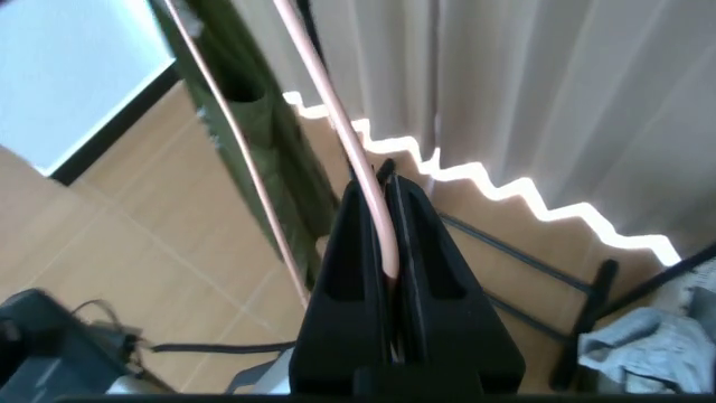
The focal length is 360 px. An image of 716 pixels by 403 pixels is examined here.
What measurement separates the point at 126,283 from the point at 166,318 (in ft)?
0.752

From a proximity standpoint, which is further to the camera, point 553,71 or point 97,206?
point 97,206

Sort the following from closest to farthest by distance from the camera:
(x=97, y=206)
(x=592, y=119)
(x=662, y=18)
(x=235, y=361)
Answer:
1. (x=662, y=18)
2. (x=592, y=119)
3. (x=235, y=361)
4. (x=97, y=206)

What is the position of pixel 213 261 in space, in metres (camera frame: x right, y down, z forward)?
(-0.500, 0.214, 1.291)

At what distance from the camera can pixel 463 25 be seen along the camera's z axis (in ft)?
2.461

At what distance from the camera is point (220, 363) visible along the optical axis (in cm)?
112.5

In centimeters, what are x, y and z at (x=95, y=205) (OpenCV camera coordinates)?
(-106.4, 1.9, 149.2)

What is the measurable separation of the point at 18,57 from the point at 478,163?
175.9cm

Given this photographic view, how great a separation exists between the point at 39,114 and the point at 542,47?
1895mm

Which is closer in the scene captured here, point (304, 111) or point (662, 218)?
point (662, 218)

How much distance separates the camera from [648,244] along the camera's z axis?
1002mm

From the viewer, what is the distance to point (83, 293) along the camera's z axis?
1.323 metres

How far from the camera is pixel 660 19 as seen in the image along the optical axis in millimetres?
585

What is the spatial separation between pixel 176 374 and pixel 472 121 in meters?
1.172

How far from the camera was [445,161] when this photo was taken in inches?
49.19

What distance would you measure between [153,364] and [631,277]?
1.454 metres

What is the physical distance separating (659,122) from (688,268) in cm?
33.0

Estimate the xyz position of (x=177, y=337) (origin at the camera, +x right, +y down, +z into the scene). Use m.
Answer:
(-0.580, 0.448, 1.189)

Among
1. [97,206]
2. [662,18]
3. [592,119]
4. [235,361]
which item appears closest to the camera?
[662,18]

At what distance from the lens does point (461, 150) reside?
1158 mm

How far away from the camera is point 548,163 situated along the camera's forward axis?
1.023m

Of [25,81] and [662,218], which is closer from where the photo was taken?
[662,218]

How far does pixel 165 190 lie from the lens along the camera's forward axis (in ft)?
4.791
